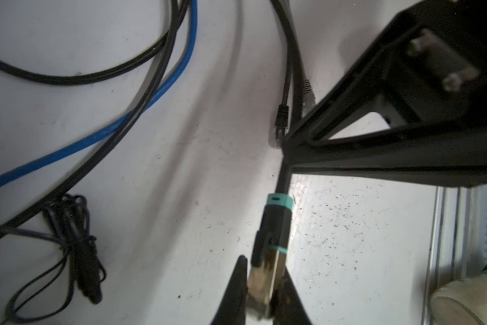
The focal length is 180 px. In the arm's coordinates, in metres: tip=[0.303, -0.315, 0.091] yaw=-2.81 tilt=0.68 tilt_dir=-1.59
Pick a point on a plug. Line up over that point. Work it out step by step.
Plug: at (264, 283)
Where the gripper would land: (233, 232)
Gap right in the picture ~ -0.005 m, ignoring height (the point only appears right of the landing spot because of the viewpoint)
Gap up in the picture ~ 0.003 m
Picture right, in the arm's axes = (cos(yaw), sin(yaw)) = (cos(-2.81), sin(-2.81)) = (-0.946, -0.326)
Picture up, in the arm's axes = (-sin(yaw), cos(yaw)) = (0.326, -0.946)
Move = gap right * picture right + gap up * picture up = -0.005 * (-0.946, -0.326) + 0.003 * (0.326, -0.946) = (0.006, -0.001) m
Target = tip + move = (0.303, -0.315) + (0.006, -0.001) = (0.309, -0.316) m
Distance to move = sqrt(0.006**2 + (-0.001)**2) = 0.006 m
Already lined up (within 0.02 m)? 0.006 < 0.02, so yes
